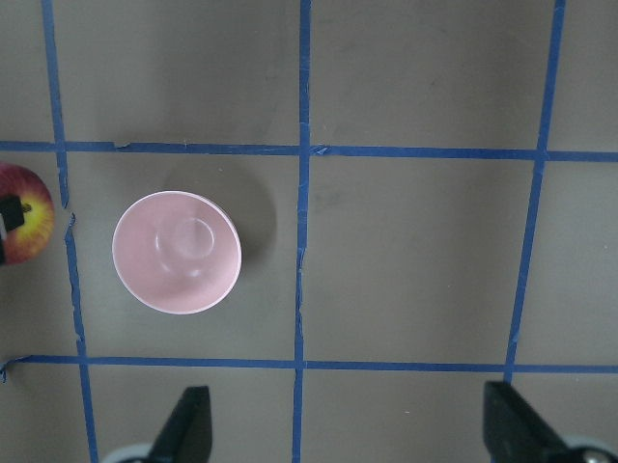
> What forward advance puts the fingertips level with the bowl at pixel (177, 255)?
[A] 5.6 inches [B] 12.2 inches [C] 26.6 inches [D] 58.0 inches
[B] 12.2 inches
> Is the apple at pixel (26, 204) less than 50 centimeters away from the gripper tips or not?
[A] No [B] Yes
[B] Yes
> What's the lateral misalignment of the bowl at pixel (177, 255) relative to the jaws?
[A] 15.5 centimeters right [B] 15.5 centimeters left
[B] 15.5 centimeters left
